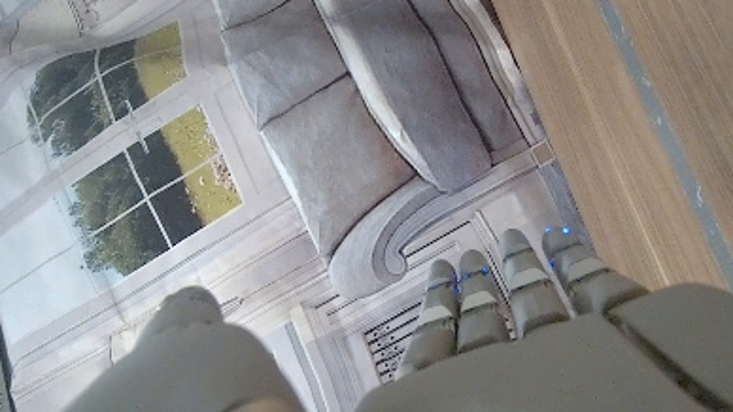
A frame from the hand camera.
Input: depth of the spot at (6, 250)
1: 110.8 inches
2: 57.1 inches
3: 29.4 inches
Output: 3: 29.4 inches
Input: What depth would a depth sensor at the camera report for the spot at (654, 172)?
1: 24.7 inches
2: 53.8 inches
3: 11.4 inches
Output: 3: 11.4 inches
Input: Kindly provide the distance between the spot at (235, 288) and the spot at (50, 348).
1: 8.2 inches
2: 5.3 inches
3: 12.5 inches
Output: 3: 12.5 inches
Input: Is it the spot at (327, 409) or the spot at (50, 348) that's closer to the camera?
1: the spot at (327, 409)
2: the spot at (50, 348)
Output: 1: the spot at (327, 409)
Input: If I'm looking through this camera, how far away is the spot at (375, 305)?
1: 22.9 inches
2: 7.4 inches
3: 10.8 inches
4: 15.7 inches
Output: 1: 22.9 inches
Input: Distance of the spot at (414, 303) from the lens?
1: 22.3 inches
2: 15.8 inches
3: 11.1 inches
4: 7.9 inches
Output: 1: 22.3 inches
Input: the depth at the spot at (235, 288)?
1: 46.5 inches
2: 25.2 inches
3: 85.8 inches
Output: 2: 25.2 inches
